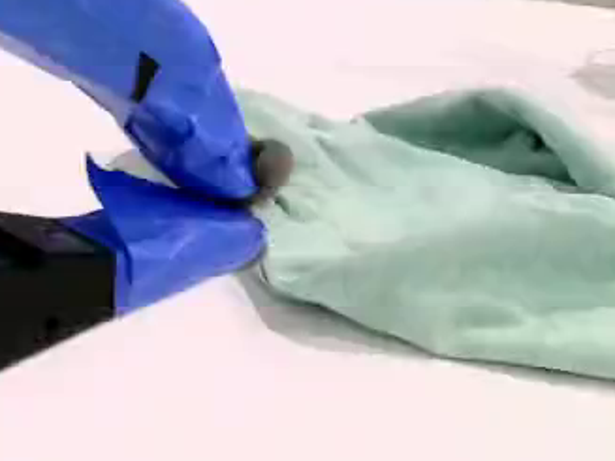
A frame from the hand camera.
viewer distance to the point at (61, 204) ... 168 mm
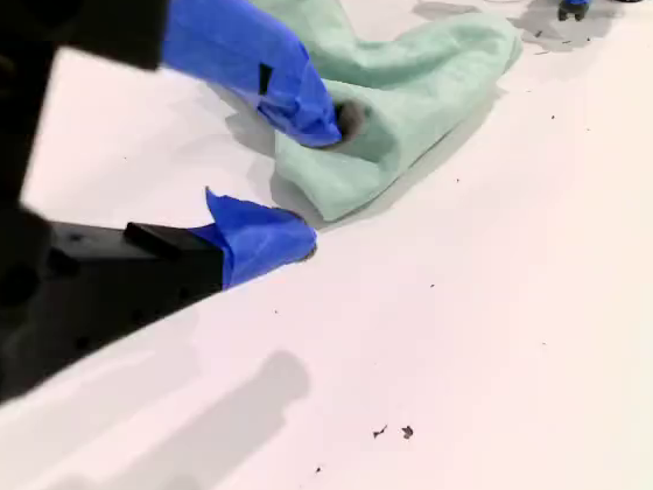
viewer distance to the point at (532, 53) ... 192 mm
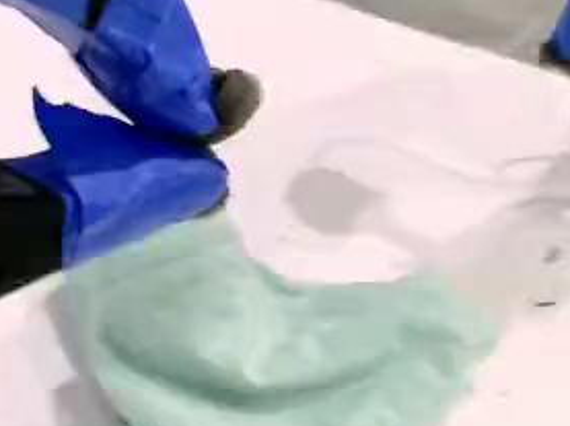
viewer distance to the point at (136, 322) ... 197 mm
